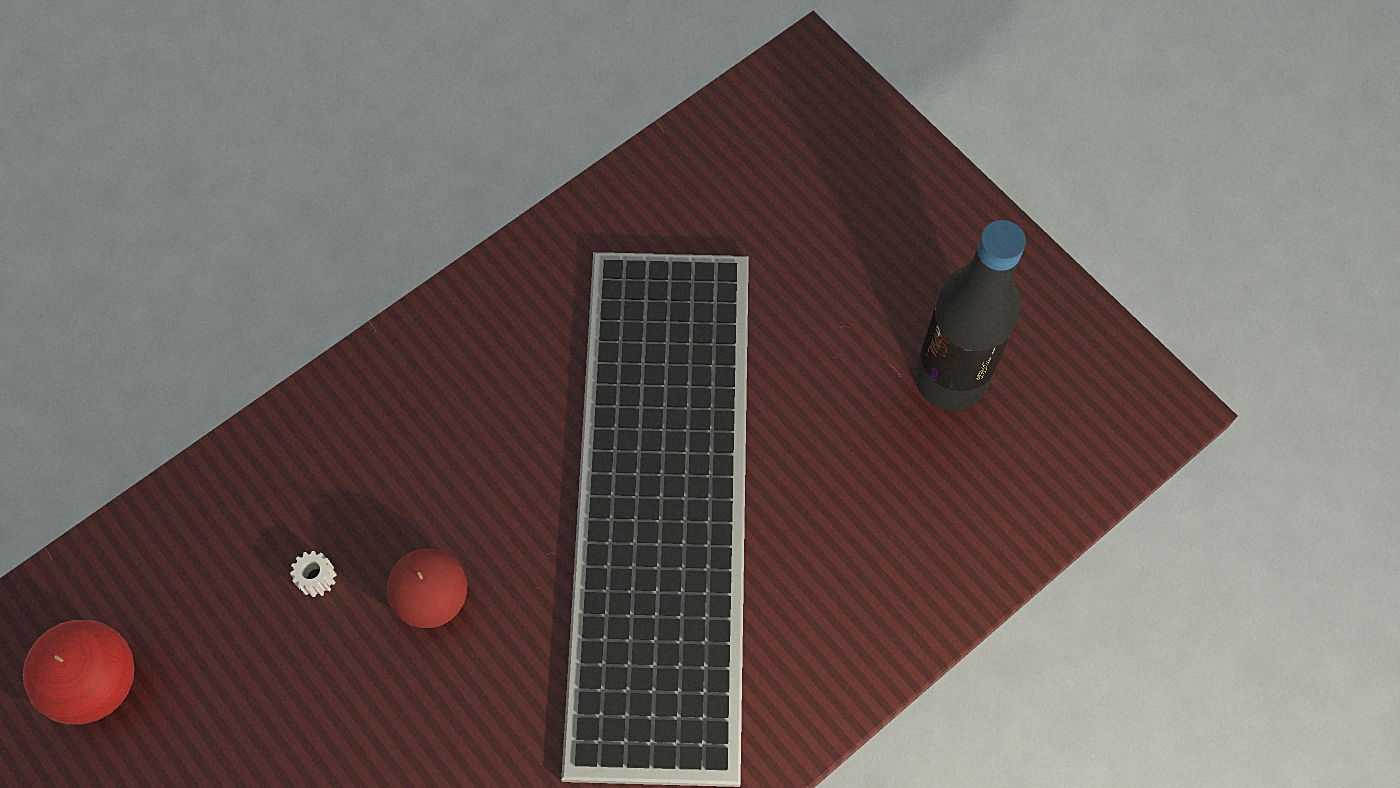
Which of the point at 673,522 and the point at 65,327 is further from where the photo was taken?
the point at 65,327

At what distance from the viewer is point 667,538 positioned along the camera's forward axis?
1.192 metres

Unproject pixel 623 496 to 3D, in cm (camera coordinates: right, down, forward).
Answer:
(-6.0, 8.0, 120.9)

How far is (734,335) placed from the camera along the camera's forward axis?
4.136 feet

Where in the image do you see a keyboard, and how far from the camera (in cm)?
[660, 525], 119.9 cm

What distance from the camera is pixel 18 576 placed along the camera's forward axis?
1195 mm

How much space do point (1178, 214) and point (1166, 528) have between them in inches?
17.10

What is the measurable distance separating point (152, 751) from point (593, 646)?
0.333 metres

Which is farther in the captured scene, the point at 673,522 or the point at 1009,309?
the point at 673,522

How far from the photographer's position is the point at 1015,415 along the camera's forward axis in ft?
4.110

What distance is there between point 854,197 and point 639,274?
0.202 meters

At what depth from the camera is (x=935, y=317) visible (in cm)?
115.9

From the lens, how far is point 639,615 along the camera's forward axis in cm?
117.1

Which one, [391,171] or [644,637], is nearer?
[644,637]

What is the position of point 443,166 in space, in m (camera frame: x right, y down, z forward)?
(-0.338, -0.300, 2.041)

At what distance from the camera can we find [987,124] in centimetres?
207.1

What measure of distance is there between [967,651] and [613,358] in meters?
0.361

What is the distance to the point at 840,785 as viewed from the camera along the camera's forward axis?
68.00 inches
